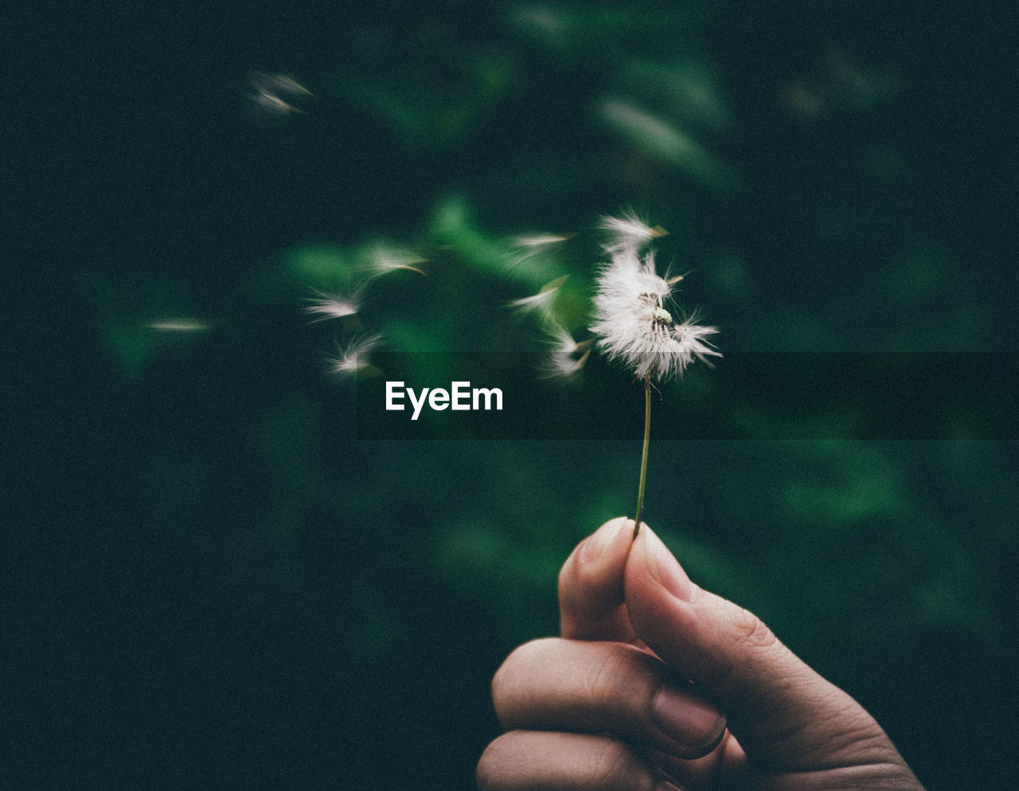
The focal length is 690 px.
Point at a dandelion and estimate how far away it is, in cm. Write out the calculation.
Position in the image: (643, 323)
Opposite edges: (628, 215), (637, 533)
Size in pixels = sqrt((637 - 628)^2 + (533 - 215)^2) = 318 px
Real size ≈ 6.0 cm
Depth = focal length * real size / size in pixels = 690 * 6.0 / 318 = 13.0 cm
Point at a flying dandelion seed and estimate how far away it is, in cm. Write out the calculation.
Position in the image: (535, 246)
Opposite edges: (509, 262), (575, 233)
Size in pixels = sqrt((575 - 509)^2 + (262 - 233)^2) = 72 px
Real size ≈ 1.6 cm
Depth = focal length * real size / size in pixels = 690 * 1.6 / 72 = 15.3 cm
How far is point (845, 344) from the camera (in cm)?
16.1
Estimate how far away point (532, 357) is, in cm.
15.7
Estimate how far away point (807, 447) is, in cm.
16.3
